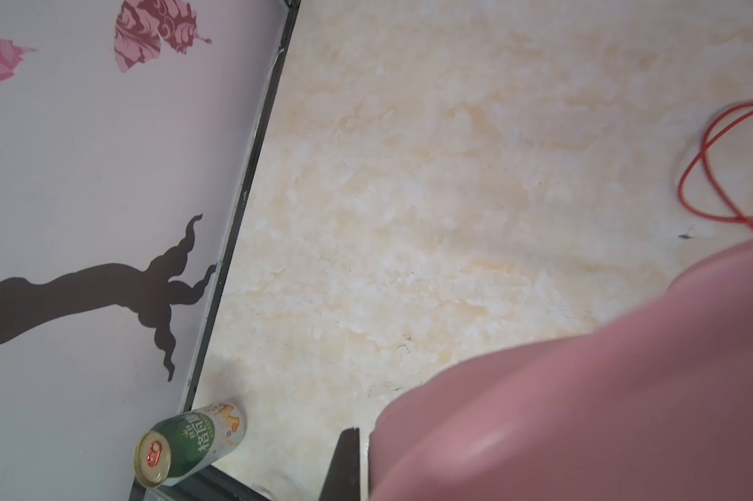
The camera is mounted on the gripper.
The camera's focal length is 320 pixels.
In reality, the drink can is 6.6 centimetres wide.
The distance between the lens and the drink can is 35.5 centimetres.
